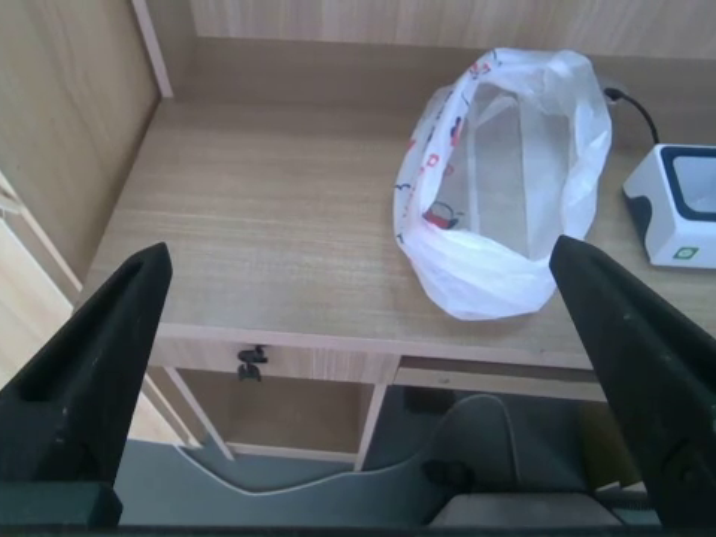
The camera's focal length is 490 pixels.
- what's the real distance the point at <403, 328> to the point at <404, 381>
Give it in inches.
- Around 5.6 in.
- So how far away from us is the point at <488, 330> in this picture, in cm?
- Around 47.9 cm.
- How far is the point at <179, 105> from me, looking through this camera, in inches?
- Around 24.8 in.
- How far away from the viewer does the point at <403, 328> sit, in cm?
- Around 47.1 cm.
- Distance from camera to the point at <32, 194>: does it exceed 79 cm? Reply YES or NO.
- NO.
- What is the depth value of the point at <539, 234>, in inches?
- Around 21.2 in.
